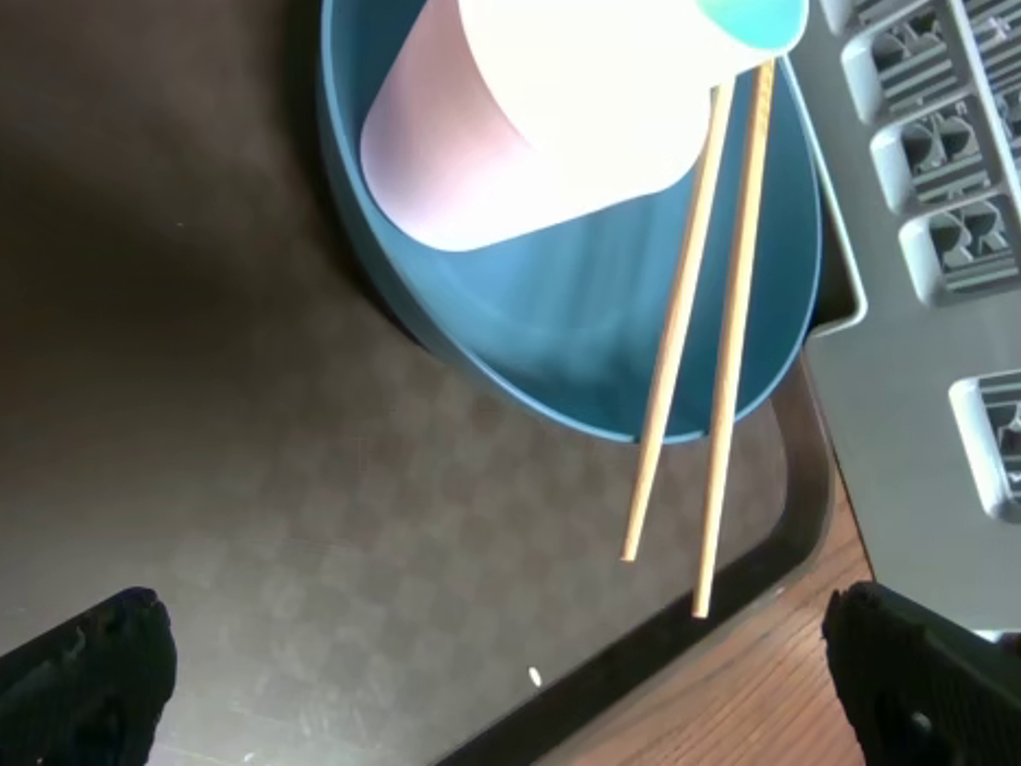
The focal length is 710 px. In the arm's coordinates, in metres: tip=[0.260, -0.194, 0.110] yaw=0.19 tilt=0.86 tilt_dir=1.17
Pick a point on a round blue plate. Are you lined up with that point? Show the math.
Round blue plate: at (536, 309)
Spot straight below the gripper: (253, 576)
Offset right in the image ≈ 0.089 m
Offset up in the image ≈ 0.090 m
Image right, in the arm's axes = (cos(yaw), sin(yaw)) = (cos(0.19), sin(0.19)) = (0.982, 0.189)
Image up, in the arm's axes = (-sin(yaw), cos(yaw)) = (-0.189, 0.982)
Move = offset right * image right + offset up * image up = 0.089 * (0.982, 0.189) + 0.090 * (-0.189, 0.982) = (0.070, 0.105) m
Target = tip + move = (0.260, -0.194) + (0.070, 0.105) = (0.330, -0.089) m
Distance to move = sqrt(0.070^2 + 0.105^2) = 0.126 m
Lined up (within 0.02 m)? 0.126 >= 0.02, so no
